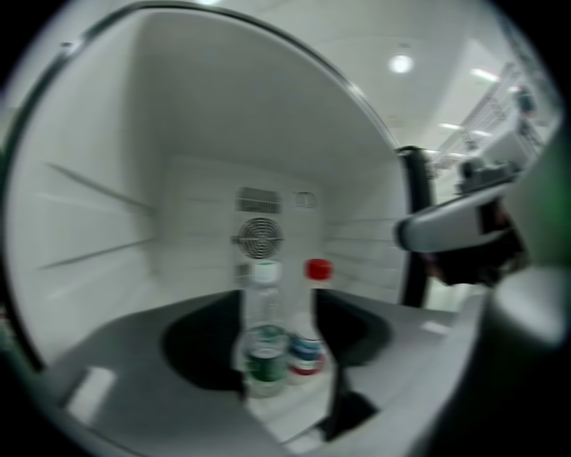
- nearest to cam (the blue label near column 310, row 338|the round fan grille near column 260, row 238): The blue label
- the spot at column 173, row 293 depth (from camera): 174 mm
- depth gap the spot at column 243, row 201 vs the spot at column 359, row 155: 55 mm
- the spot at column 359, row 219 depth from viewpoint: 266 mm
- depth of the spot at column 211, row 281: 212 mm
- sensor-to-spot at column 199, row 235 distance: 203 mm
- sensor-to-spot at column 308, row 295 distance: 164 mm
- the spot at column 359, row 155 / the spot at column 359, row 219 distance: 133 mm
